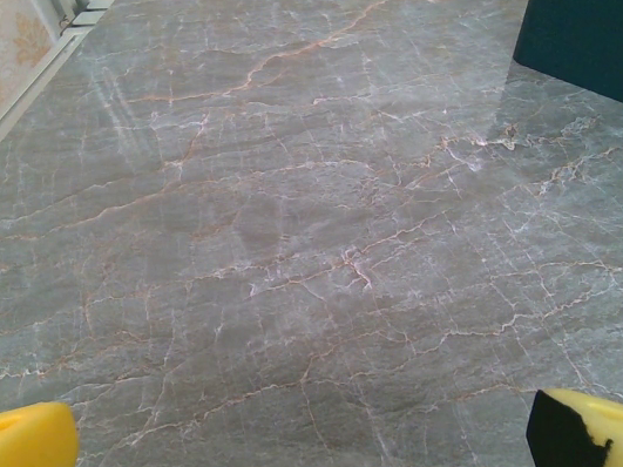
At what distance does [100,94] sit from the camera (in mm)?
303

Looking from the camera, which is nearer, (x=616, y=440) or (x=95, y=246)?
(x=616, y=440)

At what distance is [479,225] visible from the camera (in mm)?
208

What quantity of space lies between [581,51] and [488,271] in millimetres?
151

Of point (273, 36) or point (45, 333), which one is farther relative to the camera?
point (273, 36)

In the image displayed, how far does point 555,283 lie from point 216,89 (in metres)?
0.222

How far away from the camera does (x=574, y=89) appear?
0.265 meters

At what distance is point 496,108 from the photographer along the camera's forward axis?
259 millimetres

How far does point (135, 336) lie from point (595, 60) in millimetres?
271

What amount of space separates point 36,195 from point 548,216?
258 mm

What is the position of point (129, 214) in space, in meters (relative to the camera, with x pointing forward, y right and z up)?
(0.230, -0.092, 0.010)

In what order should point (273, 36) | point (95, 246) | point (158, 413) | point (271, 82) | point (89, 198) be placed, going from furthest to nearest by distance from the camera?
1. point (273, 36)
2. point (271, 82)
3. point (89, 198)
4. point (95, 246)
5. point (158, 413)

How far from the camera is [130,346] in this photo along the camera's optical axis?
0.183m

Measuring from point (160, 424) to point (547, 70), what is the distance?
0.276 metres

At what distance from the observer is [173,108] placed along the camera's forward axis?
0.285 m

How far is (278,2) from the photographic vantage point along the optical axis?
364mm

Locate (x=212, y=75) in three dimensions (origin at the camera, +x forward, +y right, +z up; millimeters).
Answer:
(305, -65, 104)

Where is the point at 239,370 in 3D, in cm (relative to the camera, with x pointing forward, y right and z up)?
(17.3, -2.7, -5.2)

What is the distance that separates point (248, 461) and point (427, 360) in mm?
73

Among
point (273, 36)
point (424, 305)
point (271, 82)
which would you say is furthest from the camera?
point (273, 36)

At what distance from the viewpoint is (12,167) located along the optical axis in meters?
0.263

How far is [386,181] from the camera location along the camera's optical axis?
0.230m

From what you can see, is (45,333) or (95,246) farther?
(95,246)
